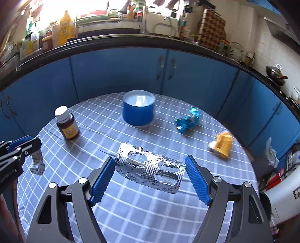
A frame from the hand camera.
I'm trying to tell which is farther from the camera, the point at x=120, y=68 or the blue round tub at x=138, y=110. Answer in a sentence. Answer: Given the point at x=120, y=68 and the blue round tub at x=138, y=110, the farther one from the lens is the point at x=120, y=68.
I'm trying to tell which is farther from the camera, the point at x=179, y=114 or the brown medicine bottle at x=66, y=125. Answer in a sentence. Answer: Given the point at x=179, y=114 and the brown medicine bottle at x=66, y=125, the farther one from the lens is the point at x=179, y=114.
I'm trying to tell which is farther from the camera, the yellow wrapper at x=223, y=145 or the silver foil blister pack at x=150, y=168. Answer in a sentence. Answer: Given the yellow wrapper at x=223, y=145 and the silver foil blister pack at x=150, y=168, the farther one from the lens is the yellow wrapper.
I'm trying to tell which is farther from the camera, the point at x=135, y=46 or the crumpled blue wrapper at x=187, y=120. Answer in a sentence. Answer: Given the point at x=135, y=46 and the crumpled blue wrapper at x=187, y=120, the farther one from the lens is the point at x=135, y=46.
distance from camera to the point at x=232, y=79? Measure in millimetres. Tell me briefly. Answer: The point at x=232, y=79 is at a depth of 719 mm.
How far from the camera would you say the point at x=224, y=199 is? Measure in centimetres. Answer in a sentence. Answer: From the viewpoint of this photo, the point at x=224, y=199 is 4.6 cm away.
